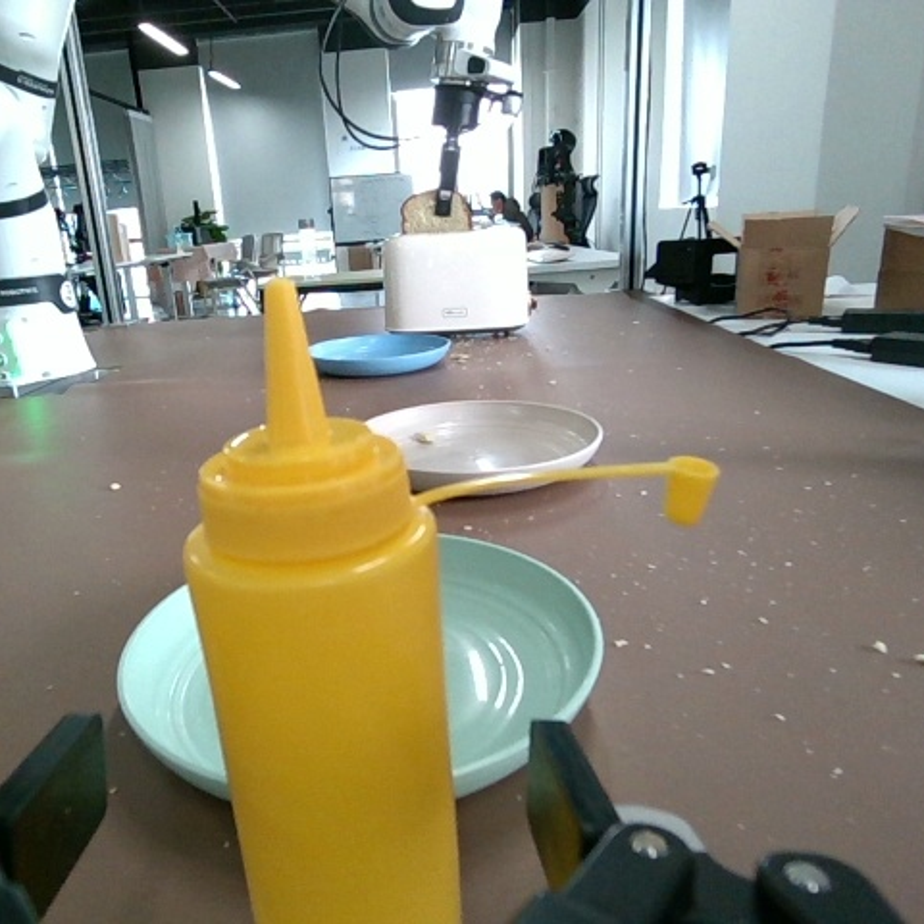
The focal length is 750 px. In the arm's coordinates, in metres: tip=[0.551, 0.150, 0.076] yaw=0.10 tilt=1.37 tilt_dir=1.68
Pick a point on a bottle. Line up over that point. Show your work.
Bottle: pixel (322, 674)
Spot straight below the gripper: below the picture
Offset right in the picture ≈ 0.004 m
Offset up in the picture ≈ -0.029 m (as if seen from straight overhead; perspective puts the point's pixel above the landing spot)
Picture right, in the arm's axes = (cos(yaw), sin(yaw)) = (cos(0.10), sin(0.10)) = (0.995, 0.100)
Picture up, in the arm's axes = (-sin(yaw), cos(yaw)) = (-0.100, 0.995)
Move = offset right * picture right + offset up * picture up = 0.004 * (0.995, 0.100) + (-0.029) * (-0.100, 0.995) = (0.007, -0.028) m
Target = tip + move = (0.551, 0.150) + (0.007, -0.028) = (0.558, 0.122) m
Distance to move = sqrt(0.007^2 + (-0.028)^2) = 0.029 m
Lined up to begin with (within 0.02 m)? 0.029 >= 0.02, so no
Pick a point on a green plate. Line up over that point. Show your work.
Green plate: pixel (522, 665)
Spot straight below the gripper: below the picture
Offset right in the picture ≈ 0.069 m
Offset up in the picture ≈ 0.133 m
Picture right, in the arm's axes = (cos(yaw), sin(yaw)) = (cos(0.10), sin(0.10)) = (0.995, 0.100)
Picture up, in the arm's axes = (-sin(yaw), cos(yaw)) = (-0.100, 0.995)
Move = offset right * picture right + offset up * picture up = 0.069 * (0.995, 0.100) + 0.133 * (-0.100, 0.995) = (0.055, 0.139) m
Target = tip + move = (0.551, 0.150) + (0.055, 0.139) = (0.606, 0.289) m
Distance to move = sqrt(0.055^2 + 0.139^2) = 0.149 m
Lined up to begin with (within 0.02 m)? 0.149 >= 0.02, so no
